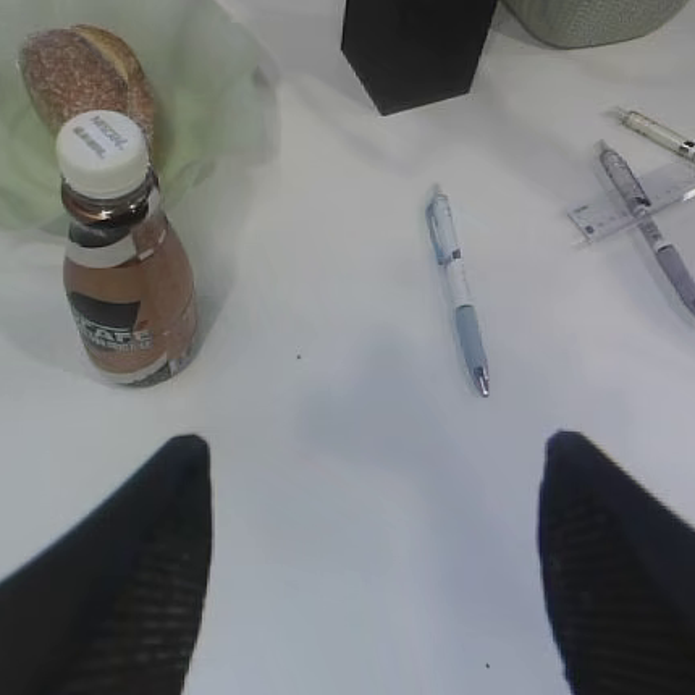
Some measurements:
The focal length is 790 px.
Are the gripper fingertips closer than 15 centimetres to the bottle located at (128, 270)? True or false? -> False
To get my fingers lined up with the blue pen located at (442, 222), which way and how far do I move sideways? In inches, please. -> 2 inches right
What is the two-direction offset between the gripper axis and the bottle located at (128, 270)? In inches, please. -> 4 inches left, 2 inches down
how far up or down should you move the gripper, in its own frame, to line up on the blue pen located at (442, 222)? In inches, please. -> 3 inches down
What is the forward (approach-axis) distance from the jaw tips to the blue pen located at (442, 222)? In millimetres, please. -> 372 millimetres
